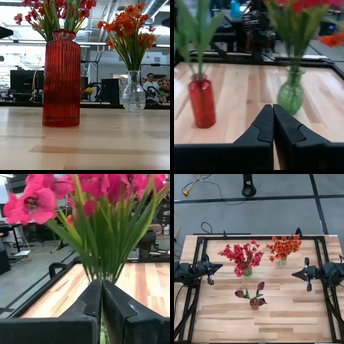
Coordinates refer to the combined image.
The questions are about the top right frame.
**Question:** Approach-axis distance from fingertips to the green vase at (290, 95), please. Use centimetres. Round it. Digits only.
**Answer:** 27

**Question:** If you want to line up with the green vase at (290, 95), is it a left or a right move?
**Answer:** right

